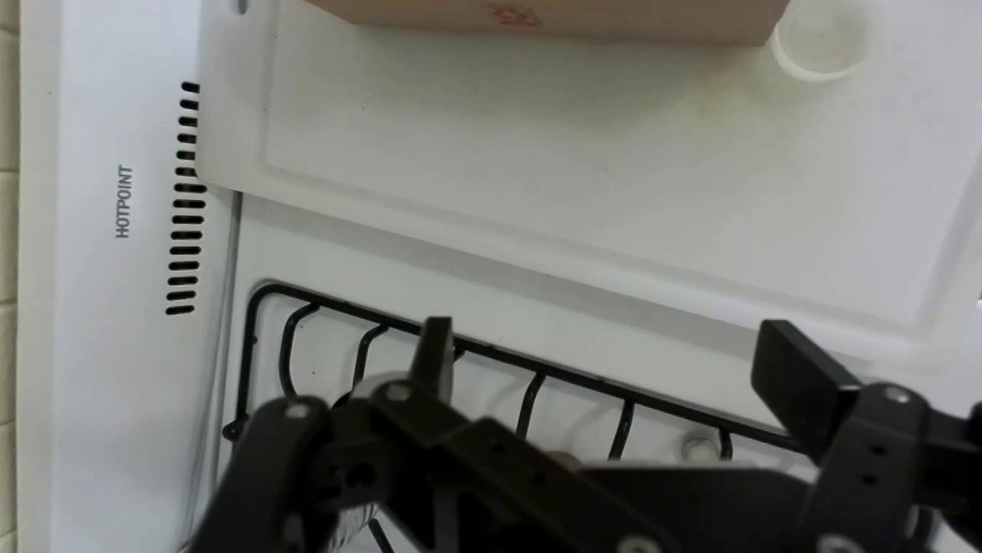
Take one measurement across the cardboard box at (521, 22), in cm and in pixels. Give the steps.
Real size ≈ 21.4 cm
Edges: (350, 22), (776, 22)
Size in pixels = 776 − 350 = 426 px
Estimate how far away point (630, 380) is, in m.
0.349
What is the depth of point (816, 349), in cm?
13.5
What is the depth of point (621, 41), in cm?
27.8
